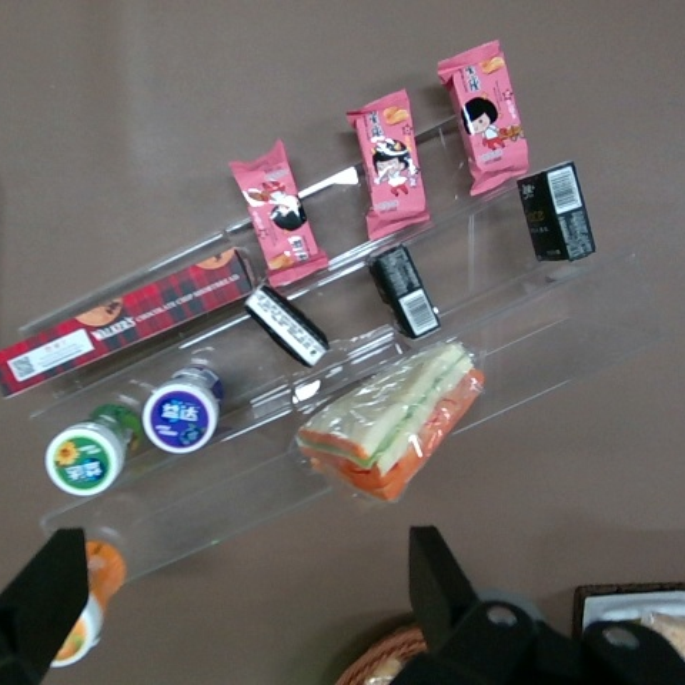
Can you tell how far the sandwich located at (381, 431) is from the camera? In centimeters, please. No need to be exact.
The depth is 34 cm.
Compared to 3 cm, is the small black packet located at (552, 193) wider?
yes
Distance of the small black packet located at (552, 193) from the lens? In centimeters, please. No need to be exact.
Around 42 cm.
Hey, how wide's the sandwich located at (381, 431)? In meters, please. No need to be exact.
About 0.07 m across.
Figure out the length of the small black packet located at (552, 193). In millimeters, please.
Probably 70 mm.
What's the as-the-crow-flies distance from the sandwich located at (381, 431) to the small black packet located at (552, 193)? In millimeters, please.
I get 237 mm.
